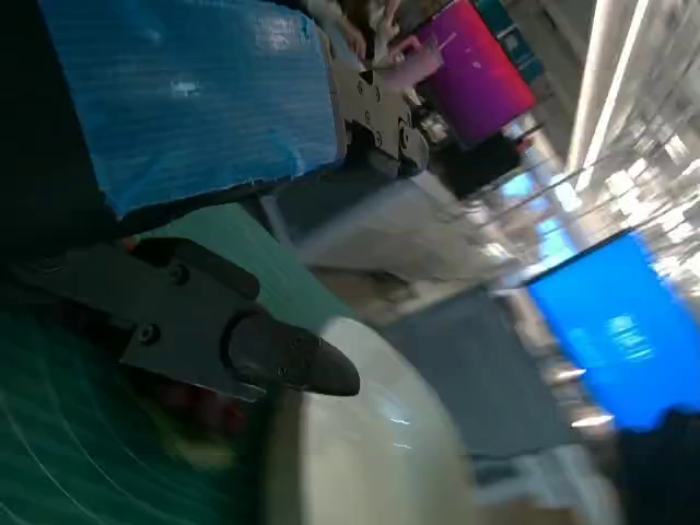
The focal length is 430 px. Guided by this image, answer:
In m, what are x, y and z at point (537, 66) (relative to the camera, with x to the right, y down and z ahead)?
(2.083, -2.194, 4.684)

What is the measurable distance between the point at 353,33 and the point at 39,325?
67.72 inches

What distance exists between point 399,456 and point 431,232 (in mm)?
2171

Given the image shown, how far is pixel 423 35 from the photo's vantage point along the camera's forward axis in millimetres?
1822

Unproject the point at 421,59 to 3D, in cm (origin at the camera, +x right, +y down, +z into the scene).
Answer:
(26.5, -74.5, 154.5)

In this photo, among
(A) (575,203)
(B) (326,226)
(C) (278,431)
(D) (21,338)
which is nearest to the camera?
(D) (21,338)

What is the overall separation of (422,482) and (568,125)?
5.462 m

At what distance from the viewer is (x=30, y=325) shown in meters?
0.194

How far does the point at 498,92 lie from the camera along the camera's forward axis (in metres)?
1.850

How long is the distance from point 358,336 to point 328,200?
66.07 inches

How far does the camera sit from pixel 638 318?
1277 millimetres

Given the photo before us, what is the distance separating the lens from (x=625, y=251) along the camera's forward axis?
4.226 ft

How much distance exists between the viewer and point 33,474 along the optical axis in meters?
0.167

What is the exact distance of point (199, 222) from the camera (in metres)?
0.348

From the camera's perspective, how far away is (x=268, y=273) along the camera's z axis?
402 mm

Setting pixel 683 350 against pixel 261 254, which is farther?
pixel 683 350

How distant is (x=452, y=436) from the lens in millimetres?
424

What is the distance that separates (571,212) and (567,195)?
8.37 inches

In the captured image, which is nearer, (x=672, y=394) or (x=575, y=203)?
(x=672, y=394)

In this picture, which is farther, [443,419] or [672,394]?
[672,394]

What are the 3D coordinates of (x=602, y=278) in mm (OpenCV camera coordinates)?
(783, 40, 1314)

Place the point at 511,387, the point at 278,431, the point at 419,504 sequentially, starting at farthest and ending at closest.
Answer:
the point at 511,387, the point at 419,504, the point at 278,431

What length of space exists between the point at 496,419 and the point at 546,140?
4761 mm
